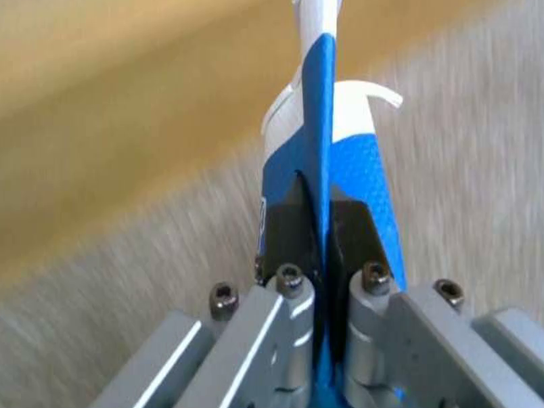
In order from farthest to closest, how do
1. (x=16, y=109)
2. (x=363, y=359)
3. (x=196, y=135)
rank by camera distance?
(x=196, y=135) > (x=16, y=109) > (x=363, y=359)

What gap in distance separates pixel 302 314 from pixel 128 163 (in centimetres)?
15.7

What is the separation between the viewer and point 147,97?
0.19 m

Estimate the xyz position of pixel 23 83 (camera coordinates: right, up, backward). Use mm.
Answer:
(-120, 44, -160)

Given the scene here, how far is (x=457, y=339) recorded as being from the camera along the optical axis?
2.63 inches

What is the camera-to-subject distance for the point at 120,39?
0.562 feet

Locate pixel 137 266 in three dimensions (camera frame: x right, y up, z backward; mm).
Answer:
(-86, -30, -213)

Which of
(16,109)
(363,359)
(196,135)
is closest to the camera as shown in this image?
(363,359)

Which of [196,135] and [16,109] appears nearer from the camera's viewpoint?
[16,109]

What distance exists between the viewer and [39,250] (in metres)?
0.21

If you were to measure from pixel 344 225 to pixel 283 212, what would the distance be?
2.2cm

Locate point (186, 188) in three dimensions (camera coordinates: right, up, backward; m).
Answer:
(-0.060, 0.008, -0.235)

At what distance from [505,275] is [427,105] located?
0.11 m

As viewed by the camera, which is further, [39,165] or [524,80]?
[524,80]

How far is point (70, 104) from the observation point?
0.17m

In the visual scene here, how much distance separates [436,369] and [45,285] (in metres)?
0.23

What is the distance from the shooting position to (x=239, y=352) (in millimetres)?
69

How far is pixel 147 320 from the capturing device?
0.644 ft

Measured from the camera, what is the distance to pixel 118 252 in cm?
21.9

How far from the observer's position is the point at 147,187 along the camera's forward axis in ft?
0.73

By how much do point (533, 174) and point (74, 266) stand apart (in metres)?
0.30

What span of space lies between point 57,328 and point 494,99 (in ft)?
1.06

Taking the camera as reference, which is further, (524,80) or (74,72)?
(524,80)
